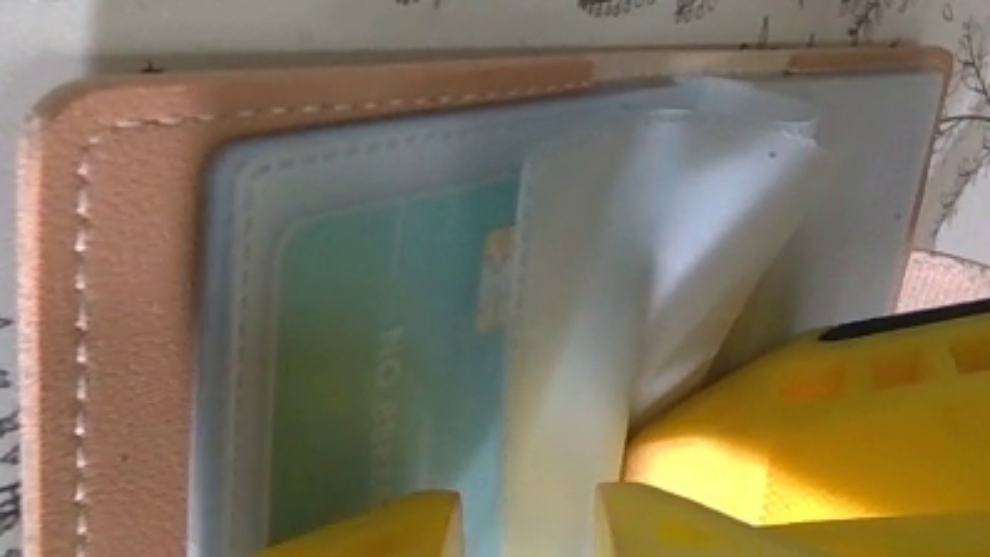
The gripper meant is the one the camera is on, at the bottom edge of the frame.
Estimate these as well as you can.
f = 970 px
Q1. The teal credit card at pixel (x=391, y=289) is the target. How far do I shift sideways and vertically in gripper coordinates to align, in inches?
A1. 0.5 left / 0.9 up

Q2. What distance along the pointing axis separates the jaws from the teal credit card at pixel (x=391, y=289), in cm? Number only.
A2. 1.0

